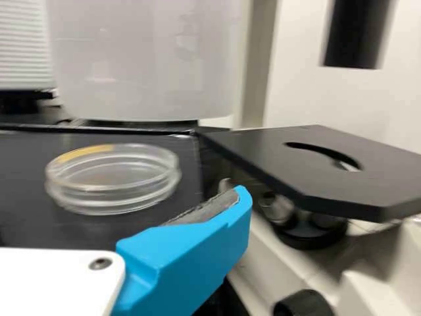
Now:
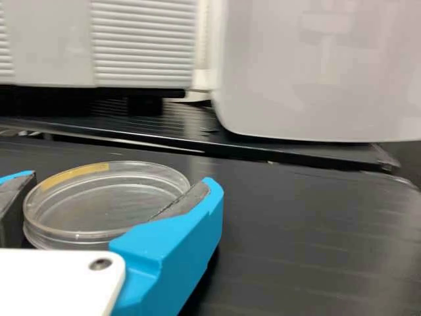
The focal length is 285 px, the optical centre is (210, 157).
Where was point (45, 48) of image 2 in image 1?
out of view
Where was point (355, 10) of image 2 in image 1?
[134, 17]
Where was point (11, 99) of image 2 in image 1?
out of view
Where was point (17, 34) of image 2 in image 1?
out of view
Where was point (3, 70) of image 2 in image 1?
out of view
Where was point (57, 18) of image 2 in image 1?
out of view
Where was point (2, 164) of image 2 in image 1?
out of view
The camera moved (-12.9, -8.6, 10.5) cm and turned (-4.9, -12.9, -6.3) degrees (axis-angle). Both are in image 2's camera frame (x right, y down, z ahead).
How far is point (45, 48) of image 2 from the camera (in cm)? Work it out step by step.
Same point in image 1: out of view, so can't triangulate
Depth ~ 34.1 cm
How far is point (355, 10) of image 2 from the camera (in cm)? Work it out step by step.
Same point in image 1: (134, 17)
Lens distortion: small
Without the rotation = (134, 17) rotated by (4.9, 12.9, 6.3) degrees = (215, -14)
Shift in x = 215 - 355 = -140 px
Pixels from centre = 215 - 210 = 5 px
Depth = (focal length * move right - pixels from centre * move ahead) / shift = (285 * (-12.9) - 5 * 10.5) / (-140) = (-3676.5 - 52.5) / (-140) = -3729 / (-140) = 26.6 cm
